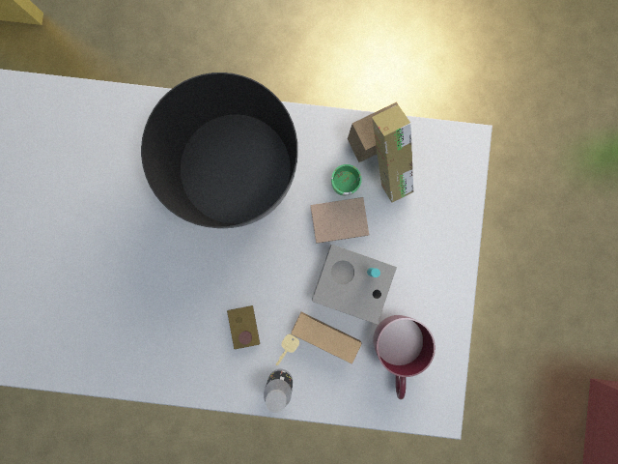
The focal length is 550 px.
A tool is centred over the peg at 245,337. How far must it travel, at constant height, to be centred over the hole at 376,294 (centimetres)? ~22.6 centimeters.
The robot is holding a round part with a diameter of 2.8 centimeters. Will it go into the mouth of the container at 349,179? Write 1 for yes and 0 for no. 1
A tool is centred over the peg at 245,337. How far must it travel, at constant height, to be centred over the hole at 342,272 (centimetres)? ~19.3 centimeters.
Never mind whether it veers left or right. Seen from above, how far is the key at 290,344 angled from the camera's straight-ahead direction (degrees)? ~33°.
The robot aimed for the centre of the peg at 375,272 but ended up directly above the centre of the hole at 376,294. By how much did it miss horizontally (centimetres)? ~3.6 centimeters.
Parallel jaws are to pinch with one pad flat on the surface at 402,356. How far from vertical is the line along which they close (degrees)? ~0°.
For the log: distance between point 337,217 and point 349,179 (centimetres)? ~7.1 centimeters.
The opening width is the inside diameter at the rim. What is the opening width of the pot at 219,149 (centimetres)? ~21.7 centimeters.
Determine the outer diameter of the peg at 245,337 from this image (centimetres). ~2.2 centimeters.
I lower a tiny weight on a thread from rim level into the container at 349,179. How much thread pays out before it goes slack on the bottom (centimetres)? ~4.2 centimeters.
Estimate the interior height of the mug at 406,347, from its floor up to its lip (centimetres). ~6.7 centimeters.
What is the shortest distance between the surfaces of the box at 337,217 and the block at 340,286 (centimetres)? ~0.6 centimeters.
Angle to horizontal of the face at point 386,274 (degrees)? ~0°.
